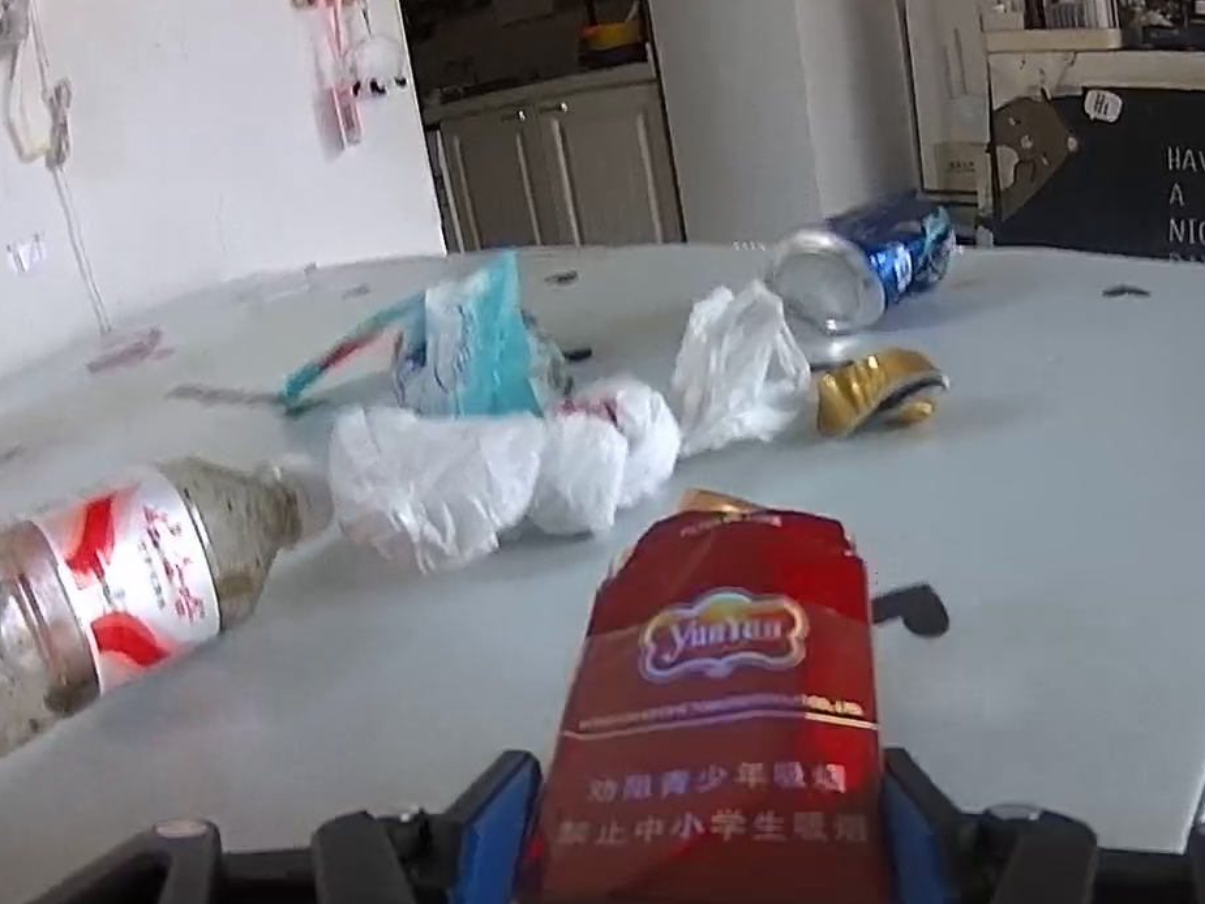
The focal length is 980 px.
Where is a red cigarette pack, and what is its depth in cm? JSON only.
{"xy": [707, 817], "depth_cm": 11.4}
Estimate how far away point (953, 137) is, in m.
2.405
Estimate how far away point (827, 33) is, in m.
2.133
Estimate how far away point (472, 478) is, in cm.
28.9
